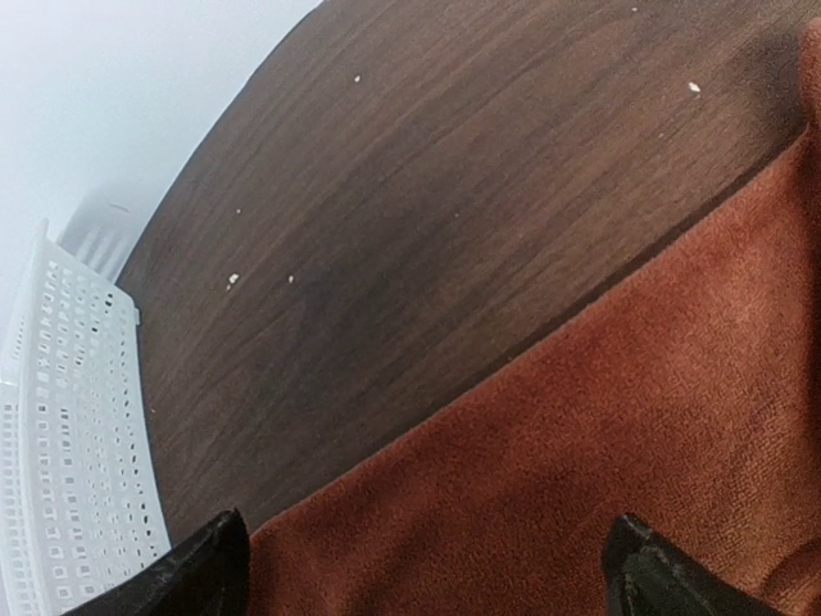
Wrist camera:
gripper tip distance to the white perforated basket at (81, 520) (centimeters) ... 20.8
claw alignment to the red towel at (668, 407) (centimeters; use signs: + is right and down) ... (+7.0, -1.9)
the red towel approach depth from fingertips (centimeters) ... 2.7
